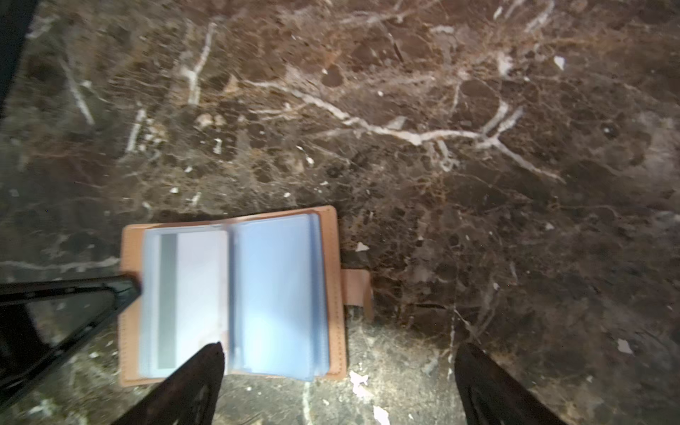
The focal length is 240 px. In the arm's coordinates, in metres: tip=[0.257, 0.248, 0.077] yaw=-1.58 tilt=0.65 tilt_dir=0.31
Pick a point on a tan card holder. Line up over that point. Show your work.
Tan card holder: pixel (348, 284)
Going straight down, the gripper lands at: (357, 316)
Error right in the picture ≈ -0.006 m
Error up in the picture ≈ 0.019 m
Picture right, in the arm's axes = (cos(yaw), sin(yaw)) = (cos(-1.58), sin(-1.58)) = (-0.009, -1.000)
Picture up, in the arm's axes = (-sin(yaw), cos(yaw)) = (1.000, -0.009)
Move = error right · picture right + error up · picture up = -0.006 · (-0.009, -1.000) + 0.019 · (1.000, -0.009) = (0.019, 0.006) m
New position = tip + move = (0.257, 0.248) + (0.019, 0.006) = (0.276, 0.254) m
Length of the move = √(0.019² + 0.006²) = 0.01992 m
Lined up before the move (within 0.02 m)? 0.01992 < 0.02, so yes
